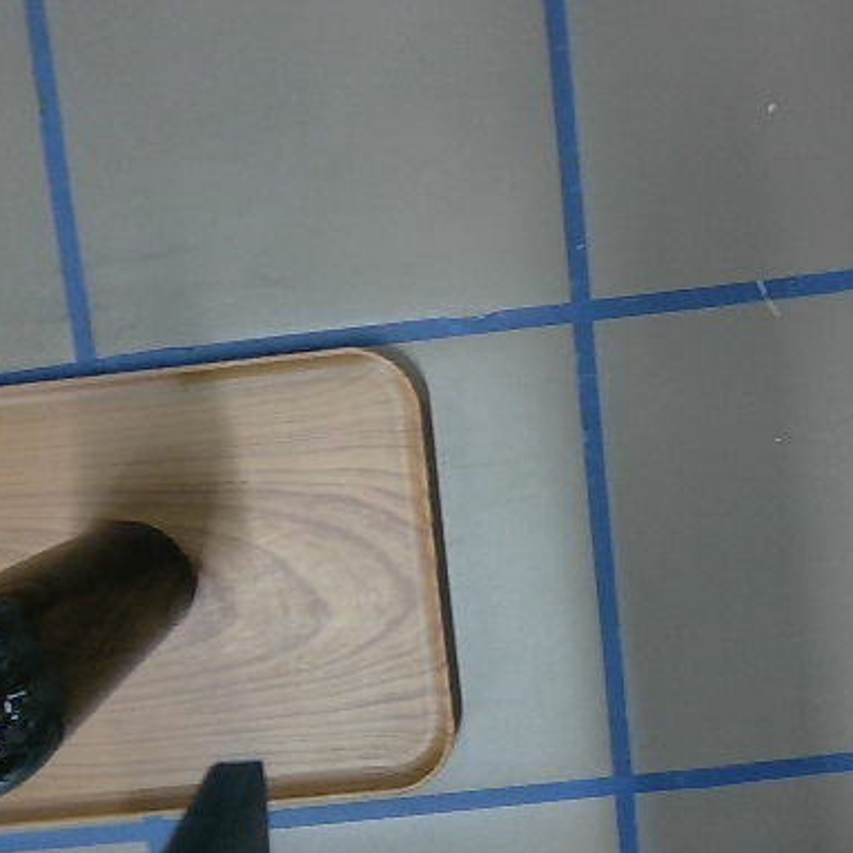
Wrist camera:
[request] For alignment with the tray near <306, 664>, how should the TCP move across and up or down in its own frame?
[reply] left 10.8 cm, down 10.7 cm
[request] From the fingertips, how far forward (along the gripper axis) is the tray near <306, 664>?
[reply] 34.4 cm
